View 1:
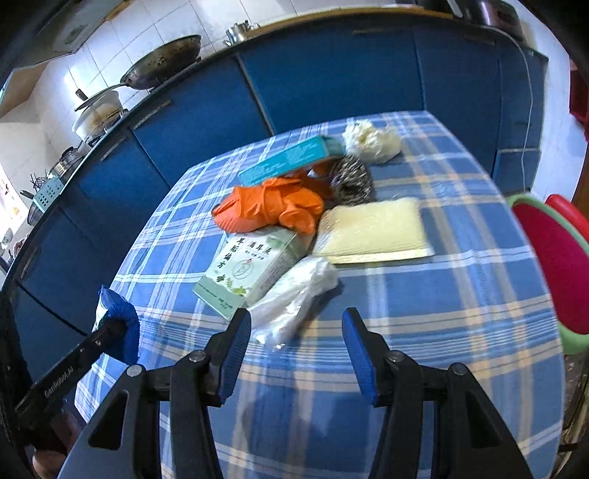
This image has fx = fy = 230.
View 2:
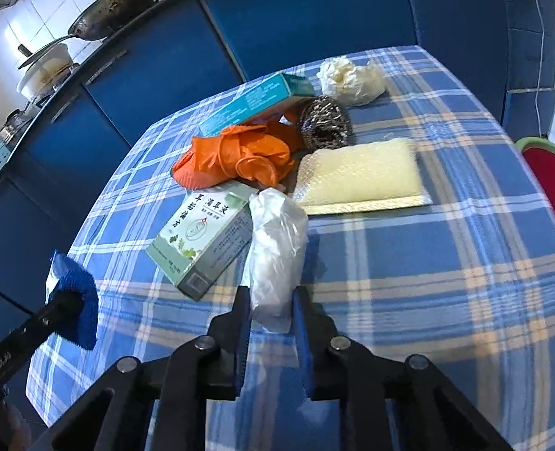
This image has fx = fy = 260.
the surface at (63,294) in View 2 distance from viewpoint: 0.131 m.
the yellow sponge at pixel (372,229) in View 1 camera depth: 0.161 m.
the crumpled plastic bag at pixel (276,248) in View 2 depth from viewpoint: 0.125 m.
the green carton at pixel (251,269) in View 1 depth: 0.167 m.
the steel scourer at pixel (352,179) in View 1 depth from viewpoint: 0.183 m.
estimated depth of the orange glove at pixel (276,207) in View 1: 0.167 m.
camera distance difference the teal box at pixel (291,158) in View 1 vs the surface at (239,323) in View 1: 0.066 m.
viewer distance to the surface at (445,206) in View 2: 0.142 m.
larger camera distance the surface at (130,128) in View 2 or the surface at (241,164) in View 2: The surface at (130,128) in View 2.
